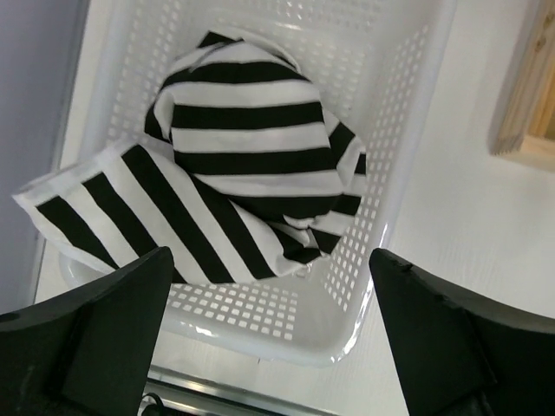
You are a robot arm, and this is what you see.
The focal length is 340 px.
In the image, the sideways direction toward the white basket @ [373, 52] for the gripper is right.
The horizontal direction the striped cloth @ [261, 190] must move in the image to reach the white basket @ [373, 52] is right.
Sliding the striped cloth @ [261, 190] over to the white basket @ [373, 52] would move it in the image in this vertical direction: up.
